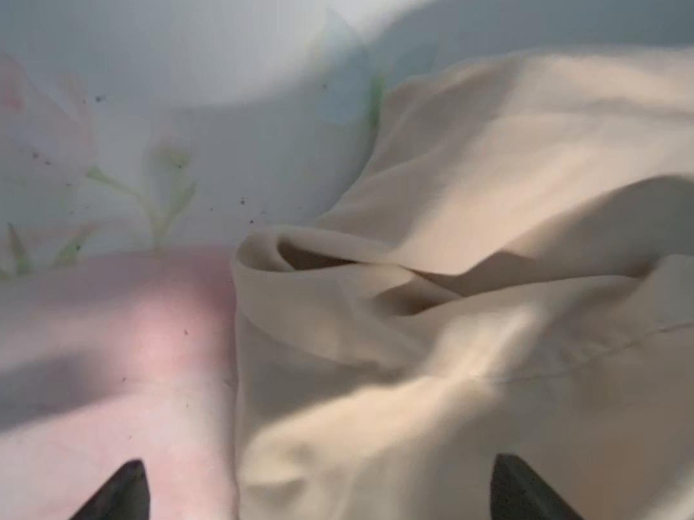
Q1. Tell me which way, left or right, the TCP should go for the beige fabric at pixel <525, 299>.
A1. Right, no doubt.

Q2. Along the direction of approach, how far does the beige fabric at pixel <525, 299> lie ahead of the tips? Round it.
A2. That'd be 5cm.

